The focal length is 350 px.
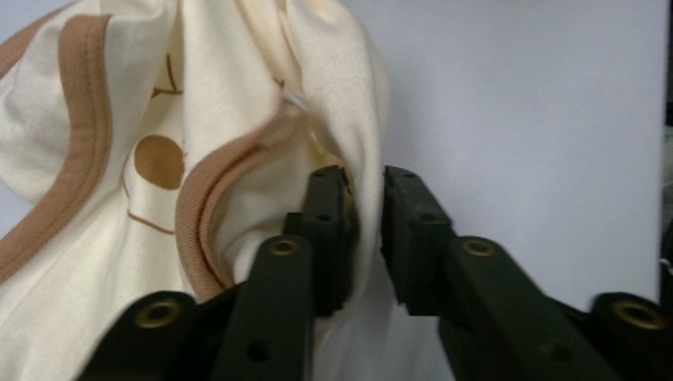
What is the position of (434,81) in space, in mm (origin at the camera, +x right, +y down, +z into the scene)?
(40, -45, 141)

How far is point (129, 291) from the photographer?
10.8 cm

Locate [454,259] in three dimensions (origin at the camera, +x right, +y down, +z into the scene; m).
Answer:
(0.023, 0.014, 0.068)

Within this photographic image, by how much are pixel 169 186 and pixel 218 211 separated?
3.7 centimetres

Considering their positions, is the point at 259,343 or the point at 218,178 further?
the point at 218,178

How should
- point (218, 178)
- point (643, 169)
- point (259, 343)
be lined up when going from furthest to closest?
point (643, 169) > point (218, 178) > point (259, 343)

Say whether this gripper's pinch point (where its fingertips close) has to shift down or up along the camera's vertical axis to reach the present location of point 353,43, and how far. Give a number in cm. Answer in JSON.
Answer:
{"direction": "up", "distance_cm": 5.0}

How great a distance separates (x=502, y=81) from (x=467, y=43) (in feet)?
0.077

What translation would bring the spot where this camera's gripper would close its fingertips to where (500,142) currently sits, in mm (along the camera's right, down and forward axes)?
(52, -26, 15)

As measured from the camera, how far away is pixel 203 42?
0.103 m

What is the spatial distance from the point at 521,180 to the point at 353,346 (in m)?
0.082

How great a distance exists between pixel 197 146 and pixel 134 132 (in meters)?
0.038

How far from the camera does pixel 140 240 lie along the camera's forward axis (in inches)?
4.43

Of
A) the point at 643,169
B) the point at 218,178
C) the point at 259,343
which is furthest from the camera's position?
the point at 643,169

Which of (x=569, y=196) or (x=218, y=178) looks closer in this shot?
(x=218, y=178)

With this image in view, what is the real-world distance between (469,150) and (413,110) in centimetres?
2.7

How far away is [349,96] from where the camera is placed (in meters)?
0.099

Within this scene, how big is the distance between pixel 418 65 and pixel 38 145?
0.145 m

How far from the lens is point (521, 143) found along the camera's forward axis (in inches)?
4.99

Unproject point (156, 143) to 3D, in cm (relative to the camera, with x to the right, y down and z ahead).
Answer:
(-6.7, -1.7, 12.7)

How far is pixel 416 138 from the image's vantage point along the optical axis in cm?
13.3

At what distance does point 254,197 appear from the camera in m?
0.105

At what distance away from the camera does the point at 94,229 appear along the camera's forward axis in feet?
0.408

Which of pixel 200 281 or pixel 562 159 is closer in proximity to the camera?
pixel 200 281

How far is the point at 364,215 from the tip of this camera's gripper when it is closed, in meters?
0.020

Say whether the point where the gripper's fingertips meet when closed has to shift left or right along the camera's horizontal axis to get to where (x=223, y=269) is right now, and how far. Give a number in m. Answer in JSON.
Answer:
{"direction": "left", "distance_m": 0.042}

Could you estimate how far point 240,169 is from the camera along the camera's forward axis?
0.324ft
